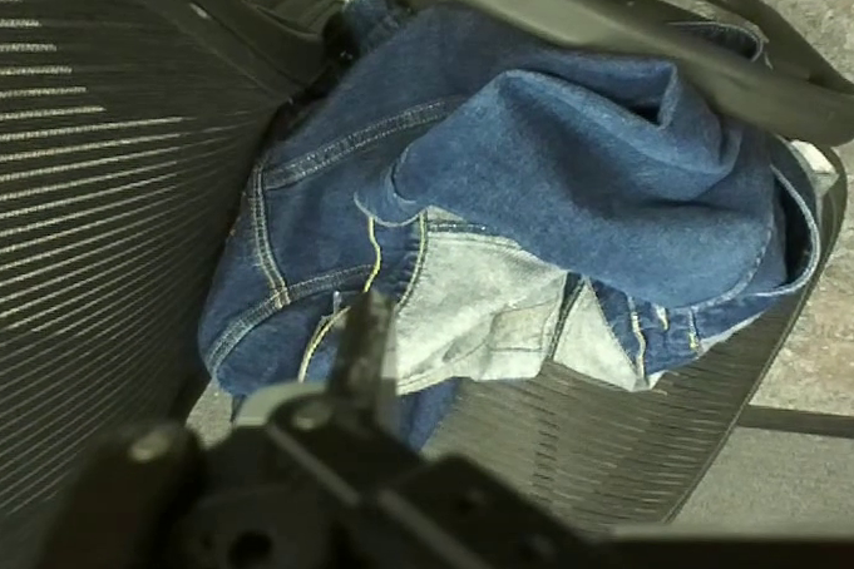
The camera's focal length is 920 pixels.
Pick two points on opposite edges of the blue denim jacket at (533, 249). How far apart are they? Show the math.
Actual span ≈ 34.4 cm
Edge pixels: (250, 174), (763, 311)
Span in pixels = √((763 − 250)² + (311 − 174)²) = 531 px
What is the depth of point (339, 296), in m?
0.630
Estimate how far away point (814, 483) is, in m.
1.337
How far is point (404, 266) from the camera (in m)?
0.606
